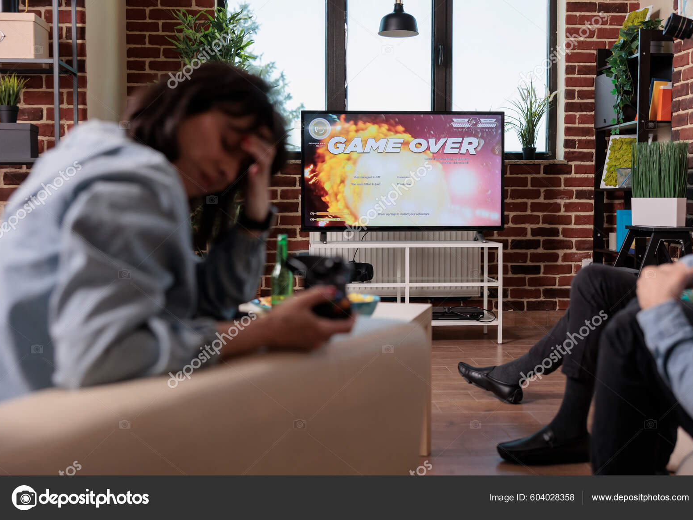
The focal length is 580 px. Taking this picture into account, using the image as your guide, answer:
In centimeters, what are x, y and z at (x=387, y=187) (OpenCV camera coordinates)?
(23, -40, 324)

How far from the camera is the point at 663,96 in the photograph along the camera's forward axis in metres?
2.92

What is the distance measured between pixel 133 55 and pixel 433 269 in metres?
2.22

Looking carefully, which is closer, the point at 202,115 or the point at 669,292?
the point at 202,115

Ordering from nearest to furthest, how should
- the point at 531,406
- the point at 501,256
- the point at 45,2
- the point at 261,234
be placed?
the point at 261,234 → the point at 531,406 → the point at 45,2 → the point at 501,256

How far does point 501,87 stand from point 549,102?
0.34 metres

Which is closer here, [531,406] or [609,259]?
[531,406]

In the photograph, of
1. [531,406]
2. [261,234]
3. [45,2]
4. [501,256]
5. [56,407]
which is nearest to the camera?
[56,407]

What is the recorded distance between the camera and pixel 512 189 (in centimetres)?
366

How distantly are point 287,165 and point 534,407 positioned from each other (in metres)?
1.50

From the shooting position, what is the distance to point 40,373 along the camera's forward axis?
672mm

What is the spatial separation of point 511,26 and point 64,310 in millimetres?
3687

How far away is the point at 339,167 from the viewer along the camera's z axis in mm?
3268

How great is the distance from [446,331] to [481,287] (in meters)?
0.48

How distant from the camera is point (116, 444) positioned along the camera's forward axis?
0.67m

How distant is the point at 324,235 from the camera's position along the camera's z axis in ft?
11.1

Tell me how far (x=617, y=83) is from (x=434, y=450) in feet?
8.07

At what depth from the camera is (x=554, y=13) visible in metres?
3.69

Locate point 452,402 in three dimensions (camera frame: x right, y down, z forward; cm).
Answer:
(39, 52, 213)

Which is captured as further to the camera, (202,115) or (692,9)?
(692,9)

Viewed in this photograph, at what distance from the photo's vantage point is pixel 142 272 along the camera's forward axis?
0.62 metres

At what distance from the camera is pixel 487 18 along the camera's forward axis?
367cm

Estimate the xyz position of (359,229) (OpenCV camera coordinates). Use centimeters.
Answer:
(7, -17, 334)
